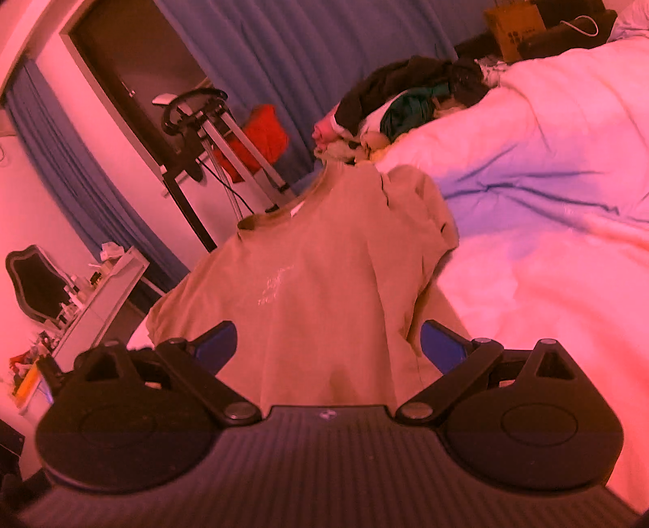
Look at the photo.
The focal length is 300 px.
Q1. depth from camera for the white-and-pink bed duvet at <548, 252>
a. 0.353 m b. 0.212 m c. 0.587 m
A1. b.

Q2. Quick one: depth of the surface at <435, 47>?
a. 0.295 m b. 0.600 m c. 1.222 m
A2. c.

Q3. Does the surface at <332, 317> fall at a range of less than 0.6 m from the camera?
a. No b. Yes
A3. b.

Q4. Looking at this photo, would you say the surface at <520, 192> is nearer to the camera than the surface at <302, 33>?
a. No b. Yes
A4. b.

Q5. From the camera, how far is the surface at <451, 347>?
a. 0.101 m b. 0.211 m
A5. a.

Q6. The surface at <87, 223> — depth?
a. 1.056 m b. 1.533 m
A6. b.

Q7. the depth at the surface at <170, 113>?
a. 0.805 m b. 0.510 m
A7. a.

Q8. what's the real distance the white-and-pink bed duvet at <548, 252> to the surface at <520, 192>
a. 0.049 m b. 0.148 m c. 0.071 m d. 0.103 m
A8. d.

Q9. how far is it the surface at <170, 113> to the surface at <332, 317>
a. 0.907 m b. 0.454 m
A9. a.

